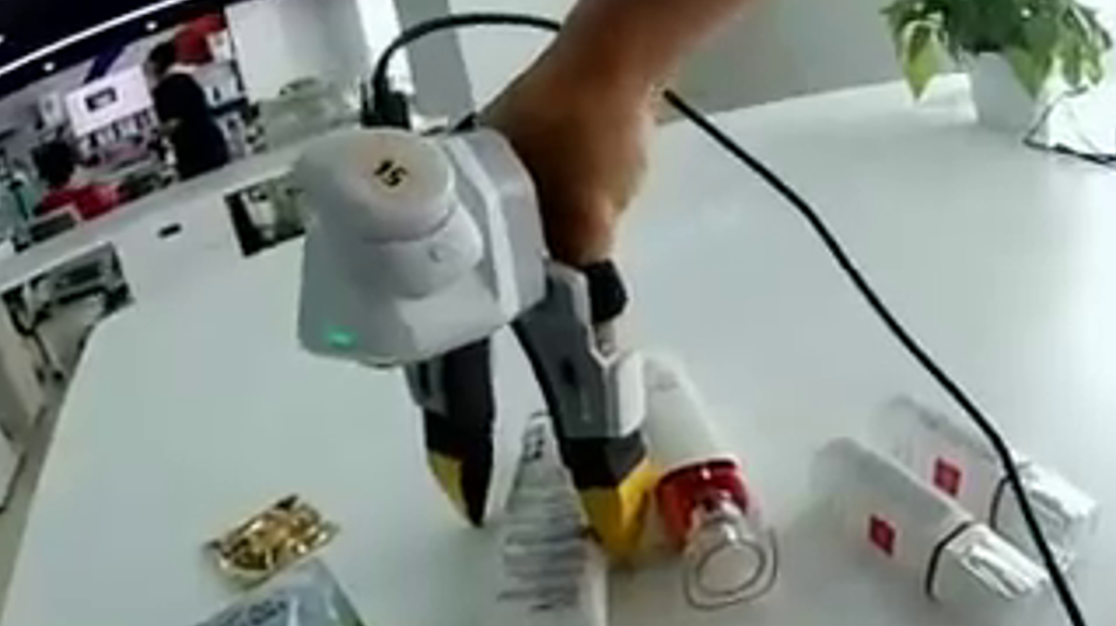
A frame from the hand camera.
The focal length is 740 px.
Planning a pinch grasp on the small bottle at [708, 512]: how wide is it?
Maybe 3.6 cm.
